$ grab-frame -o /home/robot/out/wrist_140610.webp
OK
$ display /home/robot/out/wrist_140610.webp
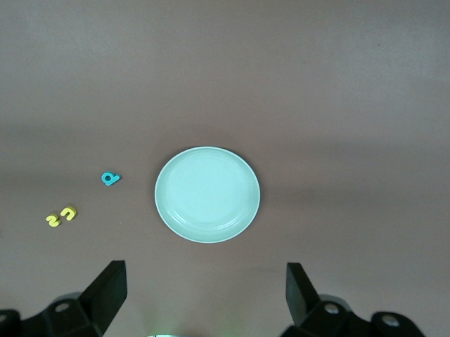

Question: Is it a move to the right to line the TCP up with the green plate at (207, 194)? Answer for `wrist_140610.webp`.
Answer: no

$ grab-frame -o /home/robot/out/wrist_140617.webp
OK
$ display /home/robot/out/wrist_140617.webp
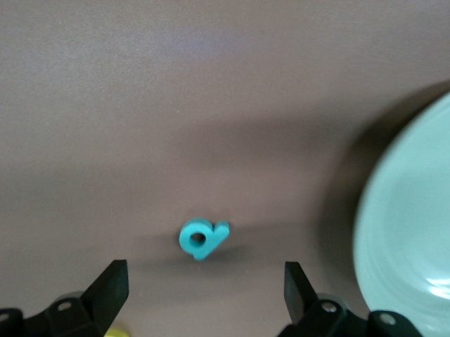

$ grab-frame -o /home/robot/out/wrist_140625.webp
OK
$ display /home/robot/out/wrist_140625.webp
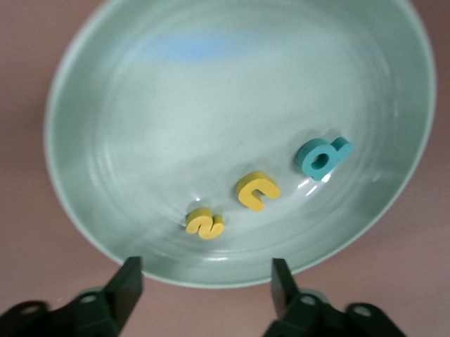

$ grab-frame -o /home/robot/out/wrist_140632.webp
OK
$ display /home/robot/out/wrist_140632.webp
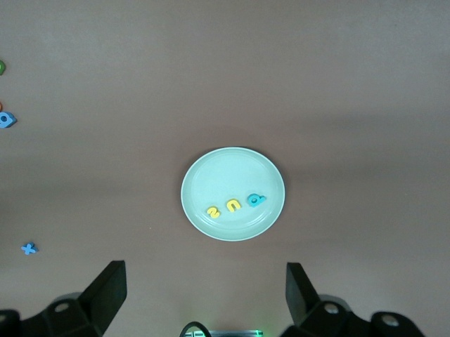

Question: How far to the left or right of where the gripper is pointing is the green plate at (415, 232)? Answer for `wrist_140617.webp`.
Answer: 5.4 in to the right

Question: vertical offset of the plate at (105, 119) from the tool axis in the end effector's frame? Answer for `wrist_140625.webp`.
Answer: 3.5 in up

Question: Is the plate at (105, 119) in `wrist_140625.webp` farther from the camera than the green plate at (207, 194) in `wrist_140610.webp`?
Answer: no

